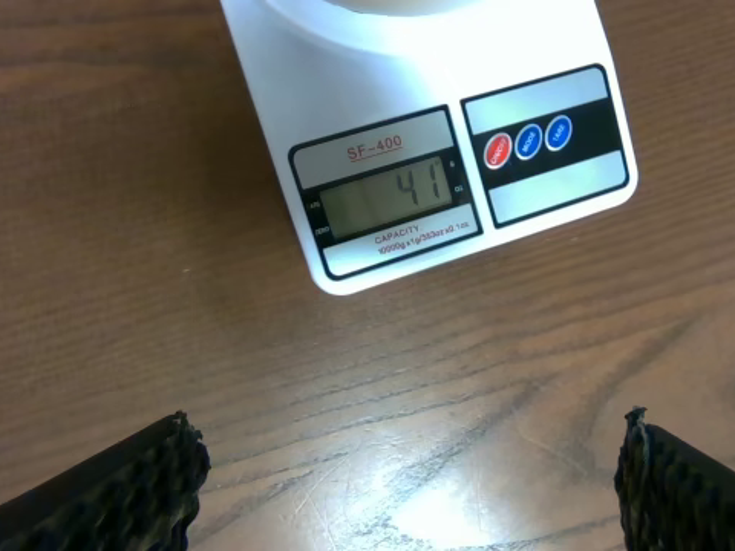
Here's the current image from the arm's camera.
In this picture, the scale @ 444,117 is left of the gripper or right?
Right.

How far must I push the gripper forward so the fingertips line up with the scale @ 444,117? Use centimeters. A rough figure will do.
14 cm.

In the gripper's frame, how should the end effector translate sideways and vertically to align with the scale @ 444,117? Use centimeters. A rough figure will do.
1 cm right, 4 cm up.

